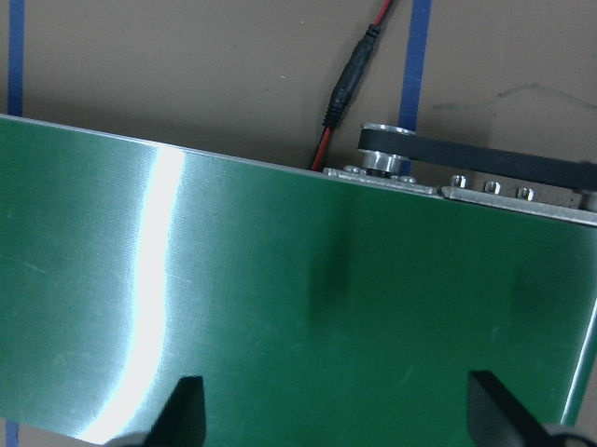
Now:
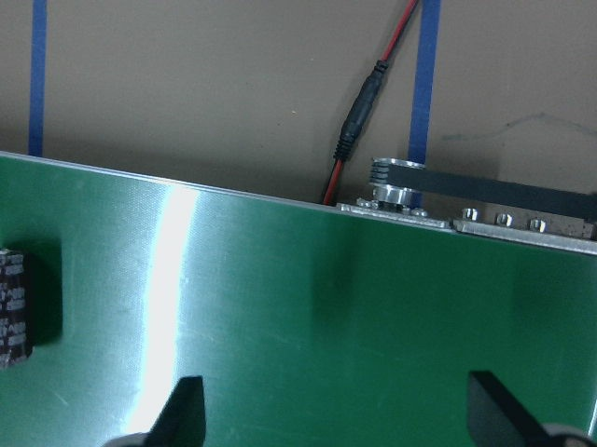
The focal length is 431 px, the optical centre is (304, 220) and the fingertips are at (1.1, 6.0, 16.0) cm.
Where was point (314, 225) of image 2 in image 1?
[304, 192]
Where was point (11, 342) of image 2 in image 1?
out of view
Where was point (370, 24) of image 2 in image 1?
out of view
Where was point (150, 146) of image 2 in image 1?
[135, 110]
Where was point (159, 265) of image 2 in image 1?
[145, 241]
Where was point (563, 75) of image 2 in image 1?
[557, 45]
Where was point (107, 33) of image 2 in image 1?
out of view
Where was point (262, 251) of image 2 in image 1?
[253, 222]
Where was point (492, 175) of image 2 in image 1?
[482, 145]
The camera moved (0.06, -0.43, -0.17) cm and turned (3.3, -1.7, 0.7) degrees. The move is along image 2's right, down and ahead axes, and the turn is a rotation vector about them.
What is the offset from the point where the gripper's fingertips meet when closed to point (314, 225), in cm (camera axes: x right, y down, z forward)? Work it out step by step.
Match in image 1: (304, 192)
Lens distortion: small
Corrected for the turn = (304, 192) rotated by (-3.3, 1.7, -0.7) degrees = (317, 217)
Shift in y = 217 - 225 = -8 px, too small to triangulate
Estimated depth ≈ 19.1 cm
Right of the camera = (x - centre x) × depth / focal length = (314 - 304) × 19.1 / 431 = 0.4 cm
Down from the camera = (y - centre y) × depth / focal length = (225 - 220) × 19.1 / 431 = 0.2 cm
From the fingertips = (right, down, depth) - fingertips = (0.4, 0.2, 19.1) - (1.1, 6.0, 16.0) = (-0.7, -5.8, 3.1) cm
If I closed now, would that point be between the fingertips? no
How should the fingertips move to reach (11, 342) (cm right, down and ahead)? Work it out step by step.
Match in image 1: out of view, so can't triangulate
Estimated depth ≈ 20.4 cm
Right of the camera = (x - centre x) × depth / focal length = (11 - 304) × 20.4 / 431 = -13.9 cm
Down from the camera = (y - centre y) × depth / focal length = (342 - 220) × 20.4 / 431 = 5.8 cm
From the fingertips = (right, down, depth) - fingertips = (-13.9, 5.8, 20.4) - (1.1, 6.0, 16.0) = (-15.0, -0.2, 4.4) cm
If I closed now, would that point be between the fingertips? no
